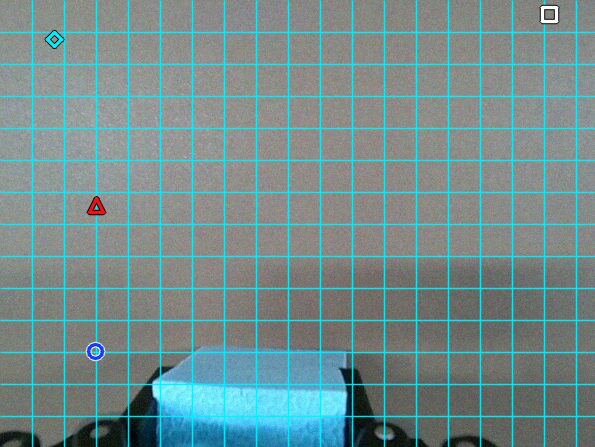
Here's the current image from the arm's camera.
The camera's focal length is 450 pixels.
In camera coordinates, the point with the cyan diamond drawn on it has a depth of 180 millimetres.
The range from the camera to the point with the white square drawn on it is 178 millimetres.
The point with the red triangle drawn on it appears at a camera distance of 182 millimetres.
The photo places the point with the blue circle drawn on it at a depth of 184 millimetres.
